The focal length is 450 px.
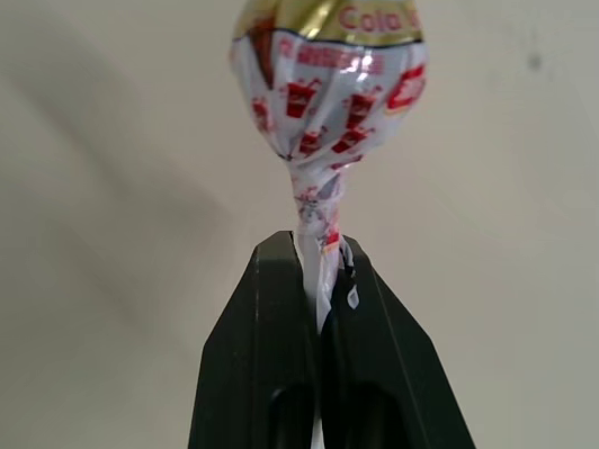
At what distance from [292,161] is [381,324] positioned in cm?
2.8

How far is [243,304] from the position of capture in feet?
0.225

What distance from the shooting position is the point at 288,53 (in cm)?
6.0

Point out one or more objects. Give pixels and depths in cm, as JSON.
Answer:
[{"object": "lollipop", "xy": [328, 48], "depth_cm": 5.9}]

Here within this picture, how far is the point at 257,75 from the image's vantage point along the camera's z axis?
0.064m

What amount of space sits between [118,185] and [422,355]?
0.277ft

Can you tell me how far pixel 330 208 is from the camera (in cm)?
6.8

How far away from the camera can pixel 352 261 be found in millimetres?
77

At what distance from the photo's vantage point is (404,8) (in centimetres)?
6.6

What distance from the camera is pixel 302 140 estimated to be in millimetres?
64

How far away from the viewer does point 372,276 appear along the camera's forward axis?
0.248ft

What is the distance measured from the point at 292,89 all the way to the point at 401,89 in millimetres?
16

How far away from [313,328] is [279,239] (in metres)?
0.021

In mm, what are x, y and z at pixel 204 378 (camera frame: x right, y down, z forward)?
(-13, 21, 60)

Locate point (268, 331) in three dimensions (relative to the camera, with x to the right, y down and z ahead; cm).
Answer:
(-0.5, 1.5, 6.3)
